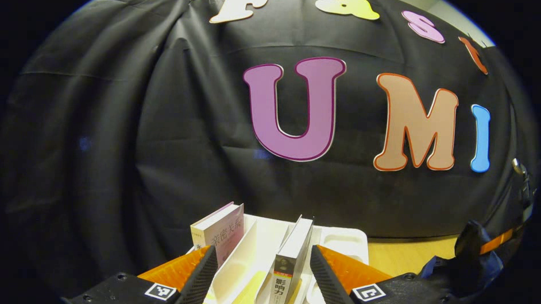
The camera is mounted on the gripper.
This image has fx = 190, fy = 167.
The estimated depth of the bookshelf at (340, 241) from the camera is 0.350 meters.
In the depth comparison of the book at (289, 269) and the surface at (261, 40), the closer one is the book at (289, 269).
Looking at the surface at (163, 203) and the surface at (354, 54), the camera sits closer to the surface at (354, 54).
